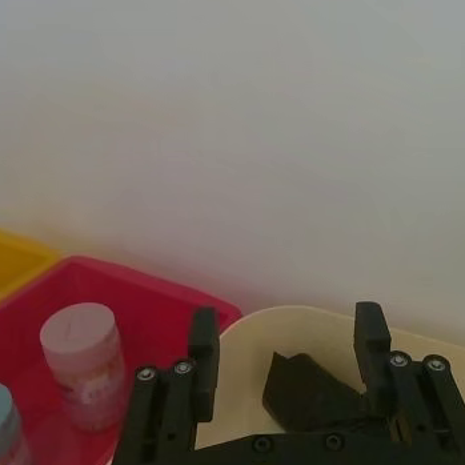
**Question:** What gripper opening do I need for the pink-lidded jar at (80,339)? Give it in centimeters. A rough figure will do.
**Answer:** About 4 cm

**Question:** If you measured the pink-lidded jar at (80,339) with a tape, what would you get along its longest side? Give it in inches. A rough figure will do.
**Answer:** About 4 in

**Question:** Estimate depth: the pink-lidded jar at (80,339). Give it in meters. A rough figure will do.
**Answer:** About 0.35 m

